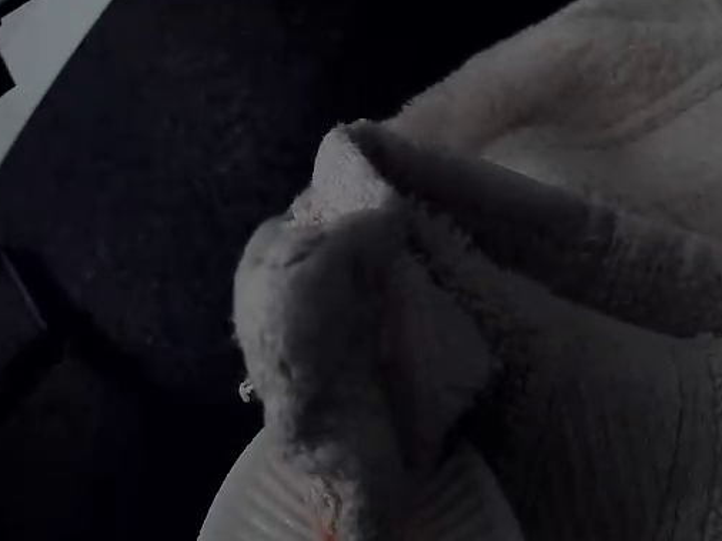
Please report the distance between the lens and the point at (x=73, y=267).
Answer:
The depth is 0.363 metres.
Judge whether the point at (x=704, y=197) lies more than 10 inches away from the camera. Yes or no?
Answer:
No.
